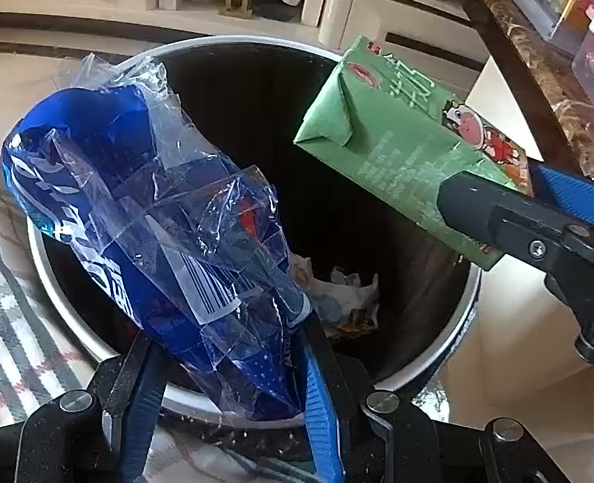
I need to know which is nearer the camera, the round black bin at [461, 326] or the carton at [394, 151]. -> The carton
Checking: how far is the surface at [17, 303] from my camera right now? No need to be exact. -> 0.14 m
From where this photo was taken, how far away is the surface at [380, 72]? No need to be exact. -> 0.13 m
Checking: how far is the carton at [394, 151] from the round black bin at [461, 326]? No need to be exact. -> 0.08 m
